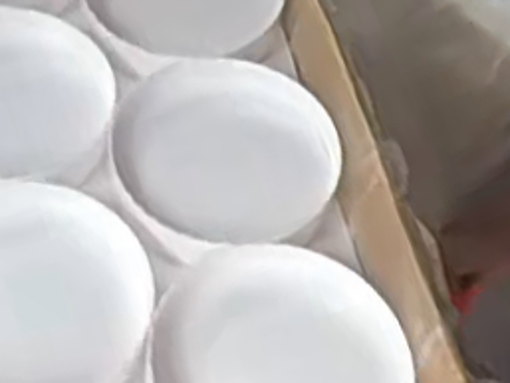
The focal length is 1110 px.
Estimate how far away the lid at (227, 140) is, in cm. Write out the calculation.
Edge pixels: (112, 150), (341, 150)
True size ~ 7.9 cm
Size in pixels = 341 - 112 = 229 px
Distance from the camera = focal length * true size / size in pixels = 1110 * 7.9 / 229 = 38.3 cm
